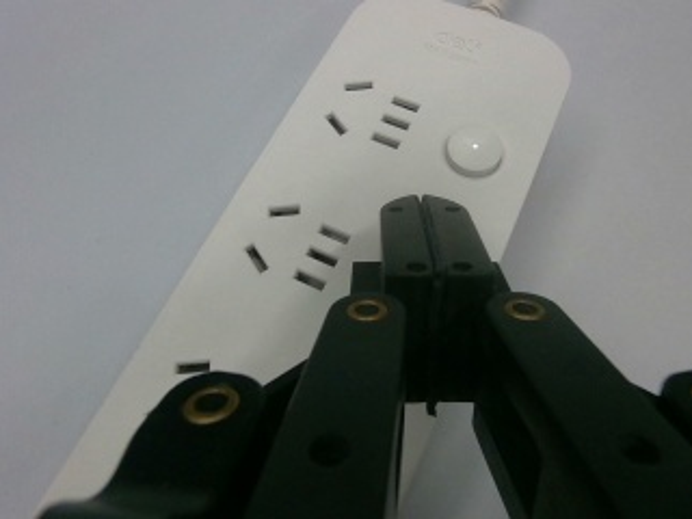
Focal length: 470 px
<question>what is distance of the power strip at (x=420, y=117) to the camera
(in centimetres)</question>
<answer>13.2 cm.</answer>
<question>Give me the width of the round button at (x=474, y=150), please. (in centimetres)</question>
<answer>1.5 cm.</answer>
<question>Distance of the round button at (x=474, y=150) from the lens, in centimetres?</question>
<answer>12.6 cm.</answer>
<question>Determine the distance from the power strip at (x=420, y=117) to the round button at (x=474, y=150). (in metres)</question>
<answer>0.019 m.</answer>
